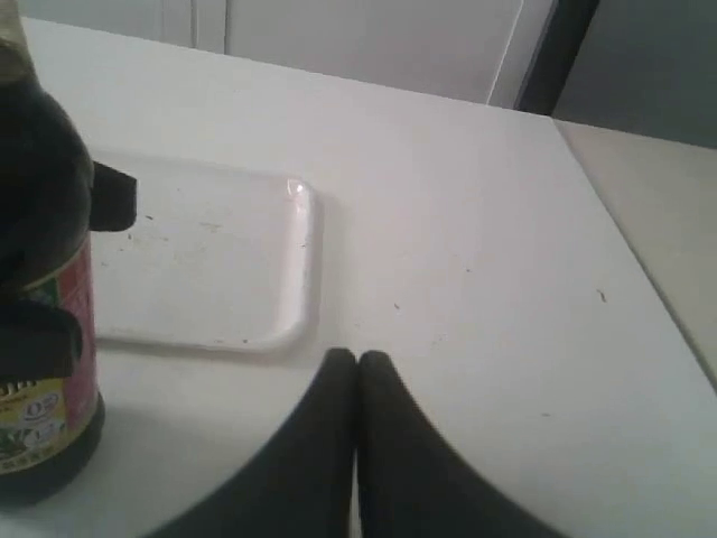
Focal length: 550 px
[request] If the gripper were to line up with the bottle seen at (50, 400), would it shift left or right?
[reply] left
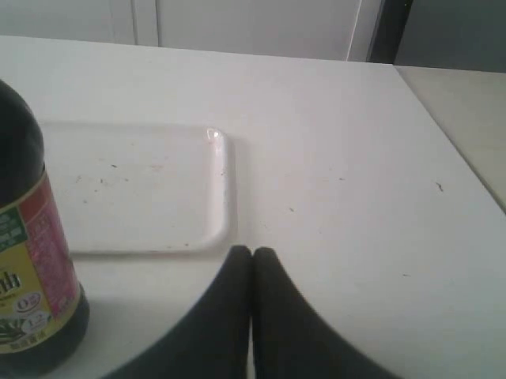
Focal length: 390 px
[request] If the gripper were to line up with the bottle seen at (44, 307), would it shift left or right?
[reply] left
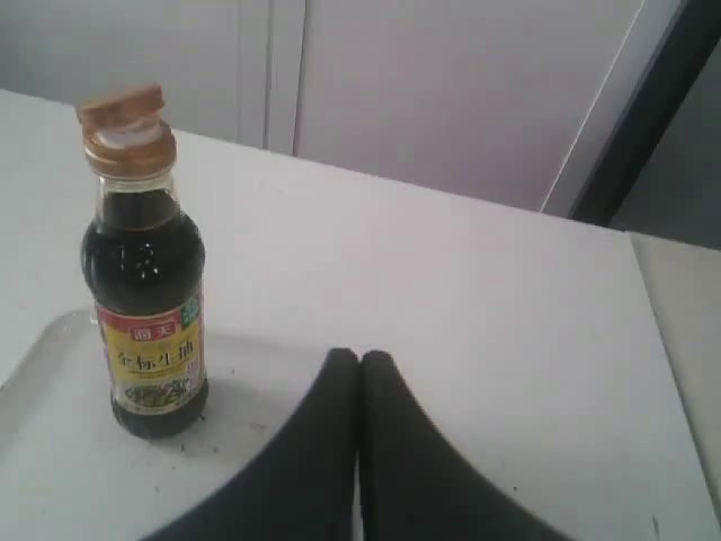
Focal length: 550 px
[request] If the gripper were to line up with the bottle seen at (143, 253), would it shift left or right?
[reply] left
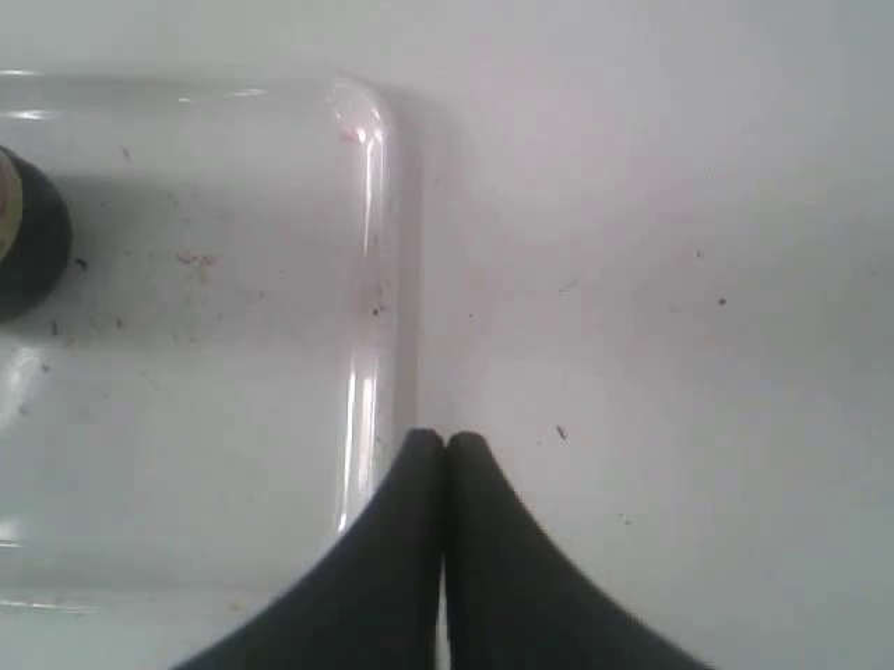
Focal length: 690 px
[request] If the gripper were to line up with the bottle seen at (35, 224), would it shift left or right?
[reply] left
